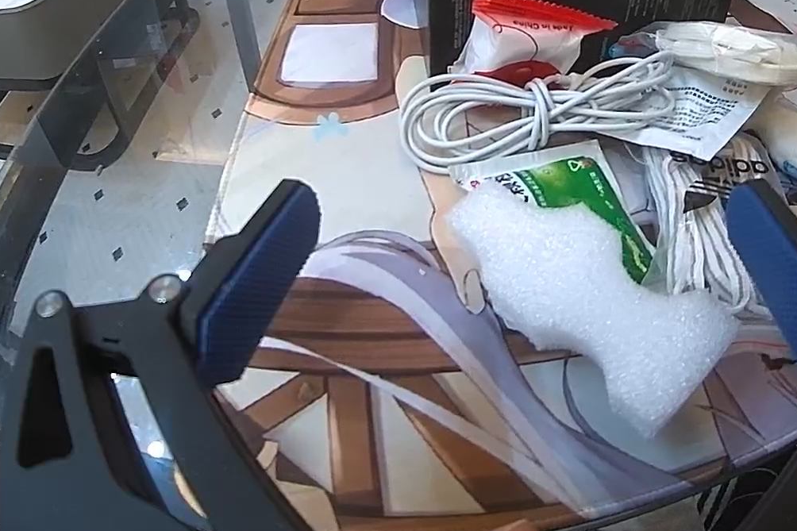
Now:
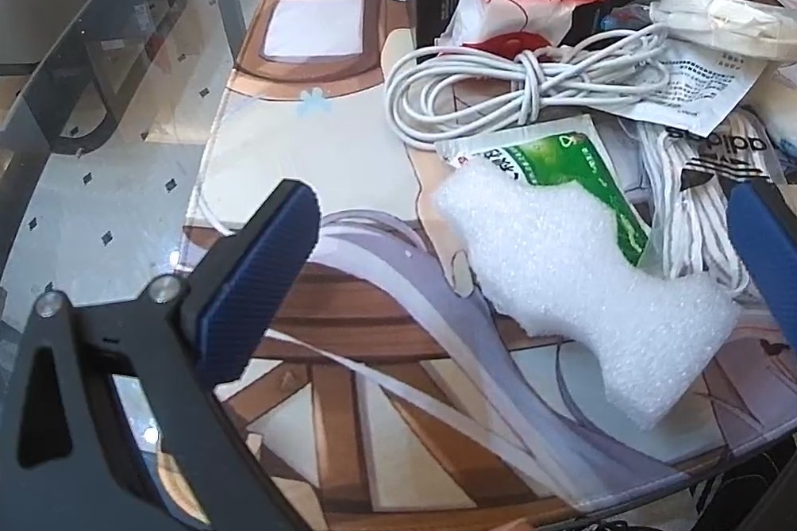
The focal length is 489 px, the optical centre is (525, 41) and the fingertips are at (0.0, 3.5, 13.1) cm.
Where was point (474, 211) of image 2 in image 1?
[486, 232]
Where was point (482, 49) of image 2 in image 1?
[493, 77]
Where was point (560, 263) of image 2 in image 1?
[568, 279]
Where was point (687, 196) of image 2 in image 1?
[691, 217]
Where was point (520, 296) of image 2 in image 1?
[529, 311]
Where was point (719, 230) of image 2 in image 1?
[721, 249]
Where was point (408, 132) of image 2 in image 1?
[422, 157]
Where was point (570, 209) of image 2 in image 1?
[578, 229]
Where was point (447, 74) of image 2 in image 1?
[459, 101]
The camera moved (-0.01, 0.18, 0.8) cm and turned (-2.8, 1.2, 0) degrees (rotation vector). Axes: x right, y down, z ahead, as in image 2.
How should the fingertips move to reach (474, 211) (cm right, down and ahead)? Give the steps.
Same point in image 1: (486, 232)
Lens distortion: small
Corrected for the turn = (486, 232) rotated by (2.8, -1.2, 0) degrees = (476, 205)
Shift in y = 205 - 211 = -6 px, too small to triangulate
Depth ≈ 13.2 cm
Right of the camera ≈ -1.4 cm
Down from the camera ≈ 4.8 cm
From the fingertips = (right, down, depth) - fingertips = (-1.4, 4.8, 13.2) - (0.0, 3.5, 13.1) = (-1.4, 1.3, 0.1) cm
If I closed now, would that point be between the fingertips? maybe
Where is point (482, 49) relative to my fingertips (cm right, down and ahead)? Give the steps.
Same point in image 1: (493, 77)
Lens distortion: small
Corrected for the turn = (493, 77) rotated by (2.8, -1.2, 0) degrees = (483, 53)
Shift in y = 53 - 49 = 4 px, too small to triangulate
Depth ≈ 21.1 cm
Right of the camera = (x - centre x) * depth / focal length = (482 - 525) * 21.1 / 489 = -1.9 cm
Down from the camera = (y - centre y) * depth / focal length = (49 - 41) * 21.1 / 489 = 0.3 cm
From the fingertips = (right, down, depth) - fingertips = (-1.9, 0.3, 21.1) - (0.0, 3.5, 13.1) = (-1.9, -3.2, 8.0) cm
If I closed now, would that point be between the fingertips? no
